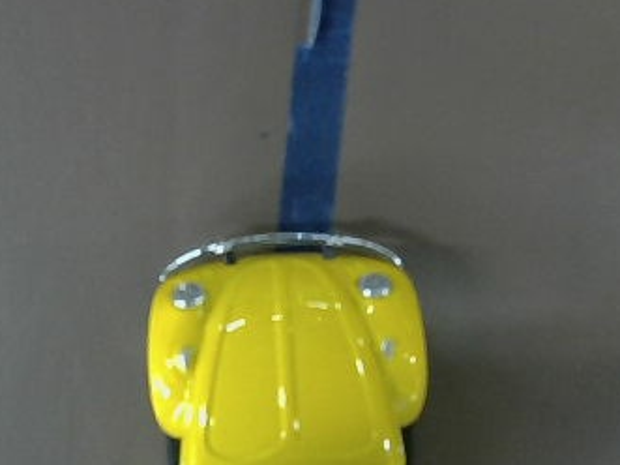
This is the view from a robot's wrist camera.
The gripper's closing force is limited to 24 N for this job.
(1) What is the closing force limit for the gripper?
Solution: 24 N
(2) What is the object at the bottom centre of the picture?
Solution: It is the front of a shiny yellow toy car.
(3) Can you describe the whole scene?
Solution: A glossy yellow toy car with a silver bumper and round headlights is seen from above on a plain grey-brown surface. A strip of blue tape runs from the front of the car to the top of the picture. Part of a thin, pale, shiny object shows at the top edge, beside the tape.
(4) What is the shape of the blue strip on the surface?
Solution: Long, narrow and straight
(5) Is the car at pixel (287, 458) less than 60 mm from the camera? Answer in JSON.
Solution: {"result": false}
